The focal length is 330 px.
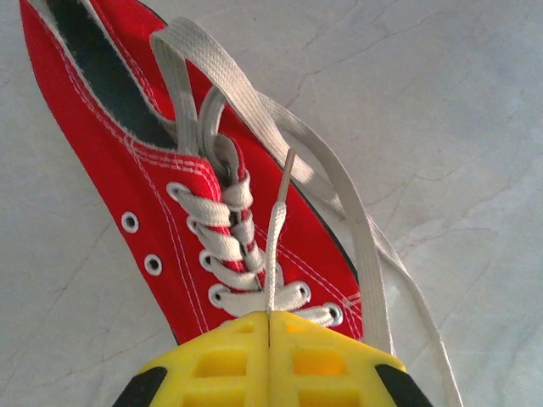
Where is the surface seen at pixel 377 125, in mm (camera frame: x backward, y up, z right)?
(-196, 47, 65)

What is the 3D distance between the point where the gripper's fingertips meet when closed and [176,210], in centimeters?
5.4

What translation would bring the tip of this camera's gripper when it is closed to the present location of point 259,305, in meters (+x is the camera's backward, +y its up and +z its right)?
(-0.034, -0.003, -0.004)

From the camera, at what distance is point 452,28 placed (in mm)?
211

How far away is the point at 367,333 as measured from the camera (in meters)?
0.144

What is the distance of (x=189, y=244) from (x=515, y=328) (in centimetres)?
19.8

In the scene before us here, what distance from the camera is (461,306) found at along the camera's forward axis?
0.191 metres

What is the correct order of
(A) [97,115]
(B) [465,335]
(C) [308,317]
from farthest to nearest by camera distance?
(B) [465,335]
(C) [308,317]
(A) [97,115]

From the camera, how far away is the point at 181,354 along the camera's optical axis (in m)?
0.069

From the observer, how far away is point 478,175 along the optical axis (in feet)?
0.664

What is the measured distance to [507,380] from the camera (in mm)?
191

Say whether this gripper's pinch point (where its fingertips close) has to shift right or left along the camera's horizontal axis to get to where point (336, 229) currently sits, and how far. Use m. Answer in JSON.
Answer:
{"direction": "right", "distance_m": 0.038}

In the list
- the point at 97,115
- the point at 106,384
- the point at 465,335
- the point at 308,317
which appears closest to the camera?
the point at 97,115

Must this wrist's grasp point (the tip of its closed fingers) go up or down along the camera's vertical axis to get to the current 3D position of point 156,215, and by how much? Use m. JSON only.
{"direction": "up", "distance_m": 0.031}

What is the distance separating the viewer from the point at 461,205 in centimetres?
19.8

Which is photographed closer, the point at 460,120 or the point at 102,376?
the point at 102,376

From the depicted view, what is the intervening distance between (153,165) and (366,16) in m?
0.171

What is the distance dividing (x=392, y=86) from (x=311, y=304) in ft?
0.458

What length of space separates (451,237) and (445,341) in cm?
5.9

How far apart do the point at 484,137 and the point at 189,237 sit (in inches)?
7.56

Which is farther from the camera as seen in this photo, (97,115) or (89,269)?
(89,269)

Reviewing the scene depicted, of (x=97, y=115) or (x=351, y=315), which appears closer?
(x=97, y=115)

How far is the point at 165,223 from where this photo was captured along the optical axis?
0.126m

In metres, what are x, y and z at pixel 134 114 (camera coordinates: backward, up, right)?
(-0.118, 0.032, -0.047)

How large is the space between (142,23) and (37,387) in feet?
0.560

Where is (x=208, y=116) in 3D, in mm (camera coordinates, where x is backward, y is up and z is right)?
(-117, 31, -20)

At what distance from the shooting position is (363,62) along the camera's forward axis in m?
0.199
